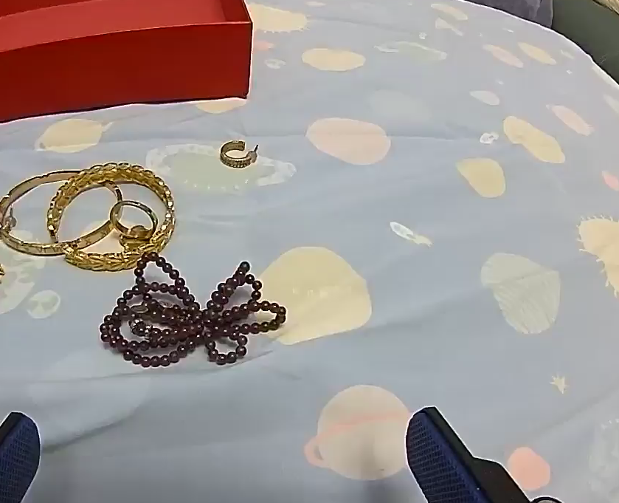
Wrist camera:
If I'm looking through this camera, how far away is the point at x=37, y=205? Answer in a sentence.
Its depth is about 7.4 inches.

dist the point at x=201, y=326 to the bedsheet @ x=480, y=267? Answer in a sentence.
I get 5.0 inches.

How far is the point at x=9, y=350 away from the point at x=229, y=330? Answer in a sentence.
I get 3.3 inches.

Range to the bedsheet @ x=480, y=267? Tell me briefly.
About 7.9 inches.

Give me the depth of the point at x=9, y=350. Tell me briefly.
5.5 inches or so.

Is the point at x=539, y=112 farther from the camera than the point at x=153, y=180? Yes or no?
yes

Estimate how far the point at x=153, y=180 lies from the point at x=515, y=202 in the physical scene. Tell me briefly.
Roughly 7.6 inches in a straight line.

At what distance from the camera does the point at x=515, y=202 appear? Tell me briefly.
Estimated at 9.5 inches.

